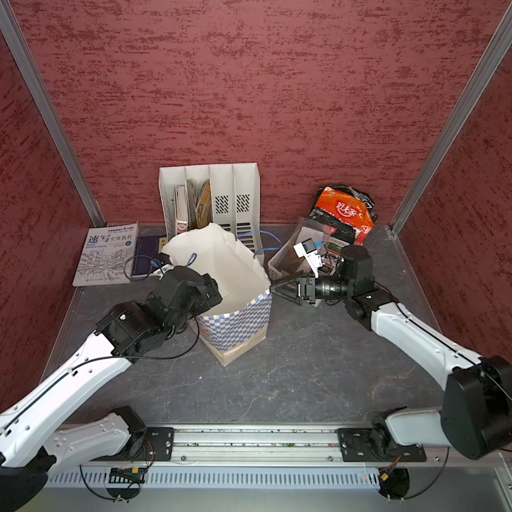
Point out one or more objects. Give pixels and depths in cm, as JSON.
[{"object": "aluminium base rail", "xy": [190, 445], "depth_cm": 76.6}, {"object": "white sketch book", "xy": [108, 254], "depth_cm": 111.7}]
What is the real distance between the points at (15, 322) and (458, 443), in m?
0.954
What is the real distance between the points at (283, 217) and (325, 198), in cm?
25.2
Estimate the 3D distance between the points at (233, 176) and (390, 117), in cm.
51.1
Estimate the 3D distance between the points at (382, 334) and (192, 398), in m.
0.512
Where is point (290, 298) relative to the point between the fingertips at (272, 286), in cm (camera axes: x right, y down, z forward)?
3.1, 2.1, -6.8
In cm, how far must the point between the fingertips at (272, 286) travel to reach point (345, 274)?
17.2
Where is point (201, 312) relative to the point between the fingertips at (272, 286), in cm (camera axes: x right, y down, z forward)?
-16.0, 4.0, -13.0
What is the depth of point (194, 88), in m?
0.859
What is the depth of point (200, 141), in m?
0.985
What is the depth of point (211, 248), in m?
0.962
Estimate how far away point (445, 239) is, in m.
0.994
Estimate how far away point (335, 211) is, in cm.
103.4
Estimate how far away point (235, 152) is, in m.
1.016
